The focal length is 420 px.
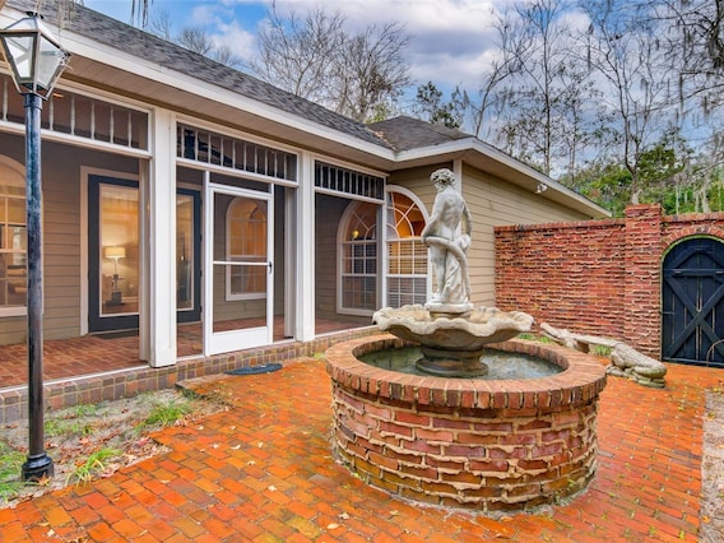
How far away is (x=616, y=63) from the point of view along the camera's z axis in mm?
11355

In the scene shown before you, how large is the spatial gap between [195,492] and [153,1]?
2904mm

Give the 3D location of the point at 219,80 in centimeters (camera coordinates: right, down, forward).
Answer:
(-162, -218, 483)

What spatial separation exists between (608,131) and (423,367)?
14701 millimetres

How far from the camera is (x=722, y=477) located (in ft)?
8.54

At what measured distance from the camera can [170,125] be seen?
4.47m

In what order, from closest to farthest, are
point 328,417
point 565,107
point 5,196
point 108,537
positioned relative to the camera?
point 108,537
point 328,417
point 5,196
point 565,107

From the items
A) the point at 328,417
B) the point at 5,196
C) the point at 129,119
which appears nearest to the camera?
the point at 328,417

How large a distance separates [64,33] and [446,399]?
3.90m

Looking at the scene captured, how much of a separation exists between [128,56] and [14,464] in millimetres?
3256

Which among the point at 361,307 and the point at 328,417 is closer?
the point at 328,417

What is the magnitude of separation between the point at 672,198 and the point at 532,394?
15539 mm

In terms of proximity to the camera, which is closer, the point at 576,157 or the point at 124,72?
the point at 124,72

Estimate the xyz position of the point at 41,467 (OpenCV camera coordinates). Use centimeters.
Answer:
(-187, 114, 248)

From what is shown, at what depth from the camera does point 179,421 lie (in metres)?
3.43

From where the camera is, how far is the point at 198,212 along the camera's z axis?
297 inches

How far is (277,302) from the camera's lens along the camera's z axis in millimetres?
9162

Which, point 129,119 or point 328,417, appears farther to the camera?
point 129,119

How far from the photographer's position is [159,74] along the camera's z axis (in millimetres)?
3912

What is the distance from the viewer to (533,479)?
221 cm

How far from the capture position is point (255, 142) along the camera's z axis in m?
5.37

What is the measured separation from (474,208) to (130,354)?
5.64 m

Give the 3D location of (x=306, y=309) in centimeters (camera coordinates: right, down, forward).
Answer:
(-79, 54, 598)
